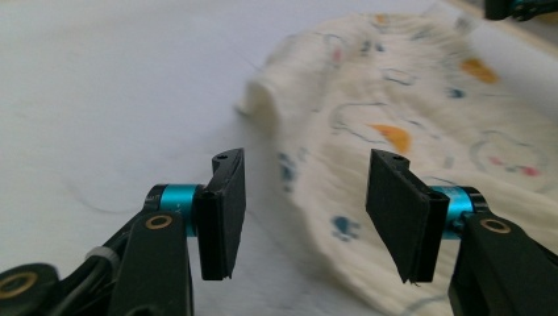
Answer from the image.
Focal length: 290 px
**the depth at the surface at (11, 227)? Answer in a sentence.**
It's roughly 0.127 m from the lens.

**quick check: the surface at (215, 229) or the surface at (155, 181) closer to cam? Answer in a sentence.**
The surface at (215, 229) is the nearer one.

**So how far away from us is the surface at (336, 94) in this picture? Answer in a sentence.**
It's about 0.222 m away.

**Range to the surface at (261, 17)? Tell me briefly.**
0.278 m or so.

**Guess how far the surface at (159, 287) is from the lens. Answer in a sentence.**
The surface at (159, 287) sits about 0.049 m away.

**Estimate the camera's range to the surface at (515, 231). Tell me briefly.**
0.063 m.

**The surface at (215, 229) and the surface at (261, 17): distance? Tell me briefly.**
Roughly 0.258 m in a straight line.

**The surface at (515, 231) and the surface at (336, 94): distance? Tell me briefly.**
Looks like 0.172 m.

